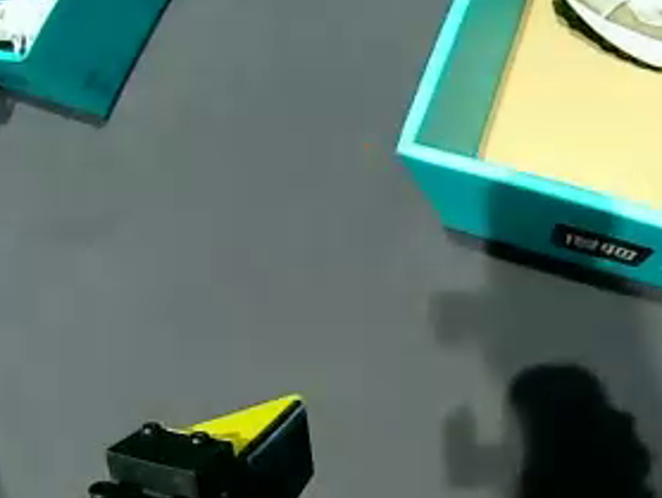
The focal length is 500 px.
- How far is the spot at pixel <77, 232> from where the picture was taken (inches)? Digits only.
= 20.1
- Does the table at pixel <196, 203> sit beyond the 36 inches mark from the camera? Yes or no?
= No.
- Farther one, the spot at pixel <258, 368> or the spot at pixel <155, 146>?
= spot at pixel <155, 146>
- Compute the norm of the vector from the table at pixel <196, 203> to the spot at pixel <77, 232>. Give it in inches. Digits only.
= 6.9
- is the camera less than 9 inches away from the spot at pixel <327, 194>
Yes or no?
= No.
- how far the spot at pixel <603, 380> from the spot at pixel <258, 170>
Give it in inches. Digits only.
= 12.6
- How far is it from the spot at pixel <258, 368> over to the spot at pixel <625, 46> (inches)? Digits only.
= 14.9
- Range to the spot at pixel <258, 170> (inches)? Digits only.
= 17.0
